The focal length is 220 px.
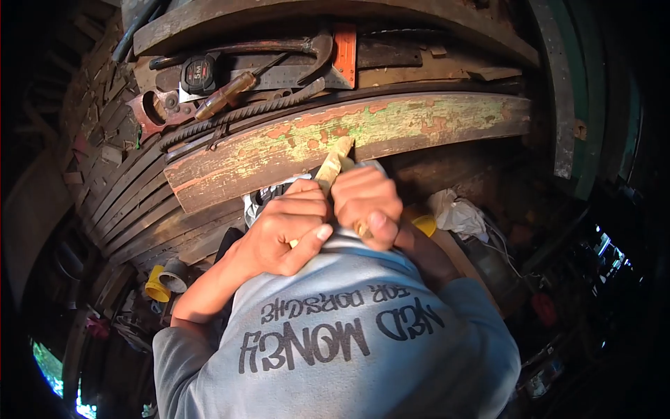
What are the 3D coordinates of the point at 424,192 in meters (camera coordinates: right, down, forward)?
(0.683, -0.163, 1.490)

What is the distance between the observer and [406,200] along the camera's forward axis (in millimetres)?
1480

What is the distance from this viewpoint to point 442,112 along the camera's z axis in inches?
13.49

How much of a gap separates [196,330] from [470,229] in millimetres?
1651

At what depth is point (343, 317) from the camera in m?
0.163

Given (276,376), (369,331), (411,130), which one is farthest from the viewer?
(411,130)

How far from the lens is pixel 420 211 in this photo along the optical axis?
1.525 meters

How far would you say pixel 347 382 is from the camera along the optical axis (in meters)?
0.120

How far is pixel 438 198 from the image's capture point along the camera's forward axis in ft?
4.932

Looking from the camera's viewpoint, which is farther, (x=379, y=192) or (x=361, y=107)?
(x=361, y=107)

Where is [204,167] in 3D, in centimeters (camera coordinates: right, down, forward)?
(-22.2, -8.2, 32.0)

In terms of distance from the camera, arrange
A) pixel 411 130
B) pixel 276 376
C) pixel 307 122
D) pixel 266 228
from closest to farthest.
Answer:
pixel 276 376 < pixel 266 228 < pixel 307 122 < pixel 411 130

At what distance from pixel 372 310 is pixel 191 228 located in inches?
65.79

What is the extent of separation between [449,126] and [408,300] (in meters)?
0.359

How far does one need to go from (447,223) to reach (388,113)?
55.70 inches

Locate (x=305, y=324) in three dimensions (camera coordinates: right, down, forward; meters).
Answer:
(-0.021, 0.088, 0.155)

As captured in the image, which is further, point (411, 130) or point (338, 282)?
point (411, 130)

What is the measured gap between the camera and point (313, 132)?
0.331 meters

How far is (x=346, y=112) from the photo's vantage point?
0.320 metres

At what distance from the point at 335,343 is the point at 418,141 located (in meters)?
0.370

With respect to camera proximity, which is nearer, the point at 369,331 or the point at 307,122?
the point at 369,331

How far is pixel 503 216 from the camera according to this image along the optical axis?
156.2cm

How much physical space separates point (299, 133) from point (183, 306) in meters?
0.345
